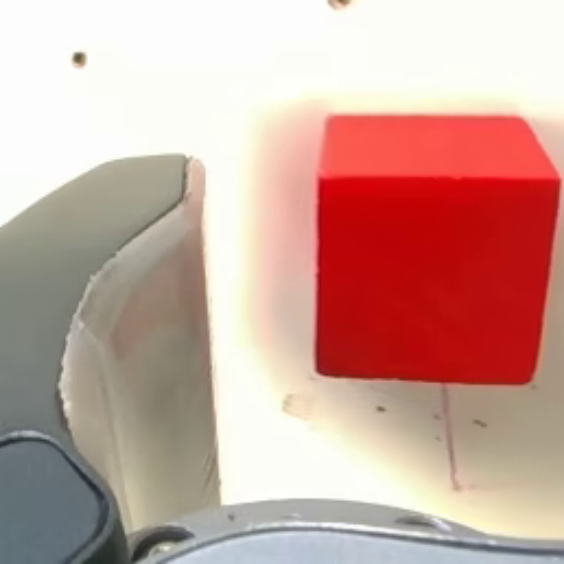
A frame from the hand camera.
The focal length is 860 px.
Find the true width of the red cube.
Something like 4.0 centimeters.
